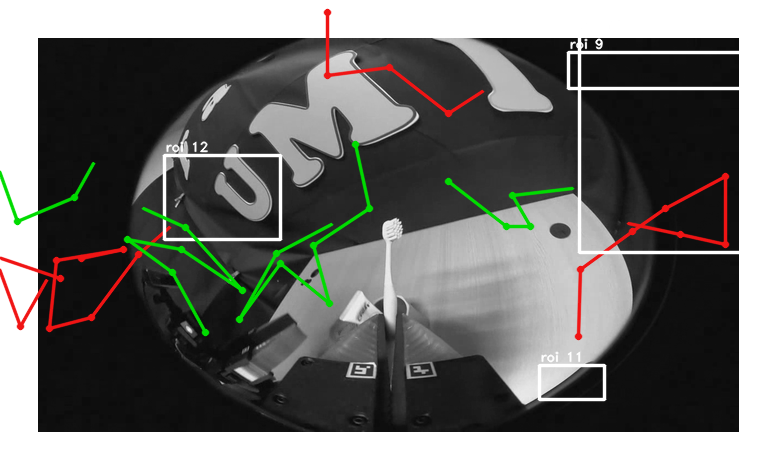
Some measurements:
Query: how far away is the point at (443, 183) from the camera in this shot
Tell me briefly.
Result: About 37.3 cm.
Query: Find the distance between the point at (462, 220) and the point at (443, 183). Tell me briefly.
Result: It comes to 15.1 cm.
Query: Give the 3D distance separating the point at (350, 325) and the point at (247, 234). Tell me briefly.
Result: Roughly 76.5 cm in a straight line.
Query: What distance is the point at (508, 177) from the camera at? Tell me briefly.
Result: 31.3 cm from the camera.
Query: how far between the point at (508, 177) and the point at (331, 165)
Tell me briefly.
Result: Estimated: 41.8 cm.
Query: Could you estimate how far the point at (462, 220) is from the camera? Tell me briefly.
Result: Somewhere near 46.6 cm.
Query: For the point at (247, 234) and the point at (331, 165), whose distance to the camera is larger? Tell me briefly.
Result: That's the point at (247, 234).
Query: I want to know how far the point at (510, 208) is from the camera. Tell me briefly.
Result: Close to 38.5 cm.
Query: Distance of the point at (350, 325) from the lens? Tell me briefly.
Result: I'd estimate 37.7 cm.
